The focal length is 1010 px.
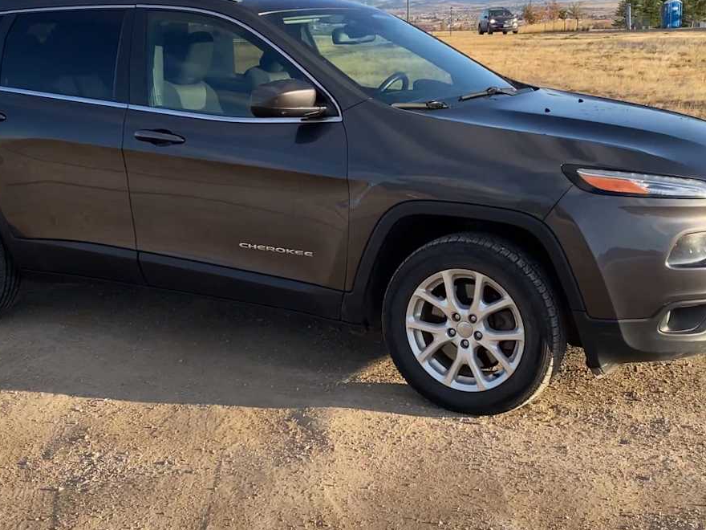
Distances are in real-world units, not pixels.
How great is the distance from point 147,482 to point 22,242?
201 cm

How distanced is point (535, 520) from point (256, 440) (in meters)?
1.19

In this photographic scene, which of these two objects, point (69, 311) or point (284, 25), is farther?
point (69, 311)

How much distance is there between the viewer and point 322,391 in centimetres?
453

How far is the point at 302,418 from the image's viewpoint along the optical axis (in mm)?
4215

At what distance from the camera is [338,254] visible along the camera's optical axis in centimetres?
432

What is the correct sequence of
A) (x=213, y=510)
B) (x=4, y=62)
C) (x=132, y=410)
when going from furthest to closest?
1. (x=4, y=62)
2. (x=132, y=410)
3. (x=213, y=510)

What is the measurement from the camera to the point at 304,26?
4.63 meters

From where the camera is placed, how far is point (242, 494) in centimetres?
357

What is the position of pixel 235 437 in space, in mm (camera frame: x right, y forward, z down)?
(-471, 4042, 690)

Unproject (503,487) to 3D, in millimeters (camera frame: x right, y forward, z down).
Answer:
(535, 3595, 792)

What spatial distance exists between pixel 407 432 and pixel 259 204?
119 cm

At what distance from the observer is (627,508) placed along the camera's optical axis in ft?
11.3

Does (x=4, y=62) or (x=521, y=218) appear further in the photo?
(x=4, y=62)

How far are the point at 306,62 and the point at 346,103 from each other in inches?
11.5

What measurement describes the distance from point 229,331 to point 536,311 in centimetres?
203

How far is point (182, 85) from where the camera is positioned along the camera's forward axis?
15.3ft

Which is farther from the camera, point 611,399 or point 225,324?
point 225,324

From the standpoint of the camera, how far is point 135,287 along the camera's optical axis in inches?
203

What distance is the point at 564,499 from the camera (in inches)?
138

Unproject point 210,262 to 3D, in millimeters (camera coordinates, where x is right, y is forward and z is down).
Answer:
(-660, 4661, -13)

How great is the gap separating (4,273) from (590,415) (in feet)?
10.2

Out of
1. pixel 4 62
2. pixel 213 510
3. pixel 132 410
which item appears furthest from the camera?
pixel 4 62
